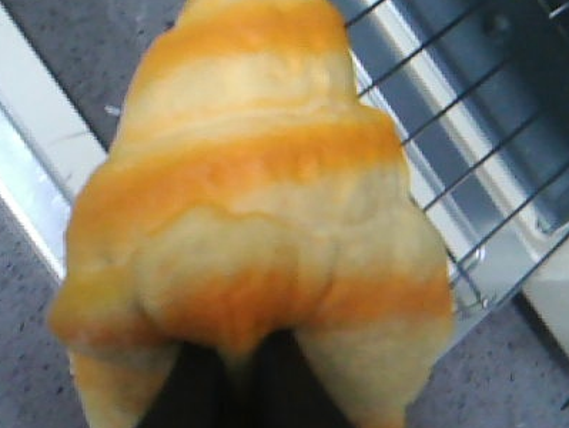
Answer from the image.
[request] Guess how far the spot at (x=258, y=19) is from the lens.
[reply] about 125 mm
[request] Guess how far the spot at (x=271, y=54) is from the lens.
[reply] about 122 mm
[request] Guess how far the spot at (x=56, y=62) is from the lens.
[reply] about 289 mm
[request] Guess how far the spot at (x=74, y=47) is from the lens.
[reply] about 293 mm
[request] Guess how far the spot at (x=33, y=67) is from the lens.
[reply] about 250 mm
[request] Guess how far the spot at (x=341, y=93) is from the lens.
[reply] about 128 mm
